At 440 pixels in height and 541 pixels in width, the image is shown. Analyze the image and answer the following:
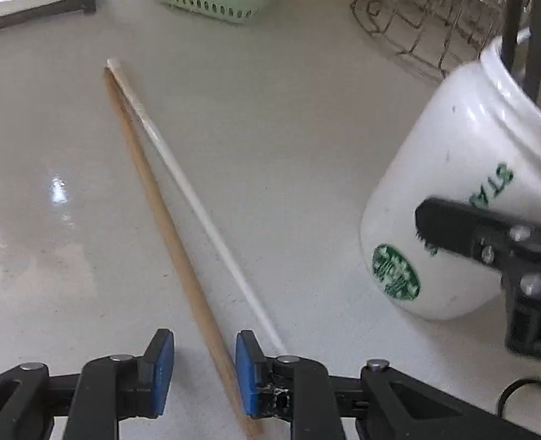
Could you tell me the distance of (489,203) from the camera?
13.1 cm

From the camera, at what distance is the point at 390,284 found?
0.192 metres

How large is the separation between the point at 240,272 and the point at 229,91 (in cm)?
13.0

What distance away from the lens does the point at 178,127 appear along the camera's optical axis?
0.233 metres

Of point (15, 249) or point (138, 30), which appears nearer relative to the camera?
point (15, 249)

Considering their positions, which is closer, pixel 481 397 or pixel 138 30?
pixel 481 397

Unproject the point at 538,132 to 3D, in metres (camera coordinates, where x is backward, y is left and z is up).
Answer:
(-0.108, -0.087, 0.029)

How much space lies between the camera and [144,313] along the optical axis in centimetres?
17.0

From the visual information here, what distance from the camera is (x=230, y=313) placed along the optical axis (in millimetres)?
179

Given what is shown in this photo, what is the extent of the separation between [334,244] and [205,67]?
0.504 feet

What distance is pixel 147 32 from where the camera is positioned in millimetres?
285

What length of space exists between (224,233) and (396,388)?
129 millimetres

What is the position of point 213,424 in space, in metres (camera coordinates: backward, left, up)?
(-0.150, 0.021, -0.083)

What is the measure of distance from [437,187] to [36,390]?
0.473 ft

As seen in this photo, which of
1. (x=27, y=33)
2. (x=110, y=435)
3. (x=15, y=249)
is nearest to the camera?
(x=110, y=435)

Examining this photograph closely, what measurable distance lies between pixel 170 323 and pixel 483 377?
164 millimetres

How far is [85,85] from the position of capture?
0.241 meters

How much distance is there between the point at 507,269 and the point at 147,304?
0.144 metres

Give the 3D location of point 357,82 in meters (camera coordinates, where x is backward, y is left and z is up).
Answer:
(-0.294, -0.068, 0.104)

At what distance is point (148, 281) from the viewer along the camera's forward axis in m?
0.179

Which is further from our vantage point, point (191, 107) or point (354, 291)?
point (191, 107)

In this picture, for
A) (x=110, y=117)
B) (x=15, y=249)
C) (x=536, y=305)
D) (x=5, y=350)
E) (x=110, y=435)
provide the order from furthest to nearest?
(x=110, y=117) → (x=15, y=249) → (x=5, y=350) → (x=536, y=305) → (x=110, y=435)

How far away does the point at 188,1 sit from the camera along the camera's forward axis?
0.947ft
